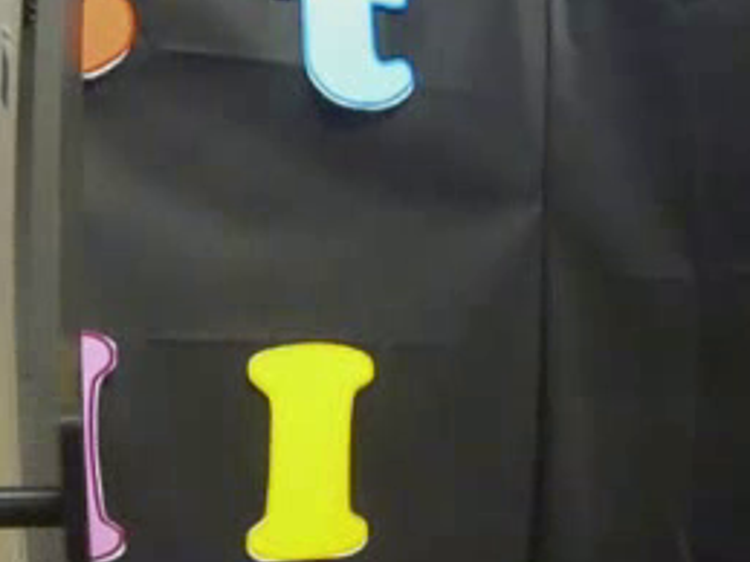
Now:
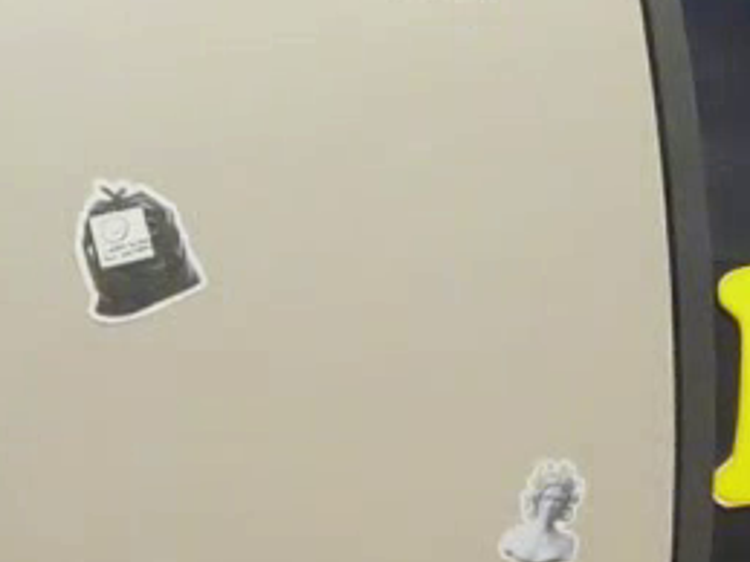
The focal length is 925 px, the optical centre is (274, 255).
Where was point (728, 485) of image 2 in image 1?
[263, 544]
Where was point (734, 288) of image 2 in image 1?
[264, 367]
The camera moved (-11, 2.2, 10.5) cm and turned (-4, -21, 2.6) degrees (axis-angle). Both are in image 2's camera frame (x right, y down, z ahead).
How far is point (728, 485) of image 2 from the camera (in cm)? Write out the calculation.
Match in image 1: (263, 544)
Lens distortion: too large to triangulate
Depth by eye: about 87.4 cm
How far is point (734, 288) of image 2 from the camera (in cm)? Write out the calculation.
Match in image 1: (264, 367)
Lens distortion: too large to triangulate
Depth by eye: about 88.1 cm
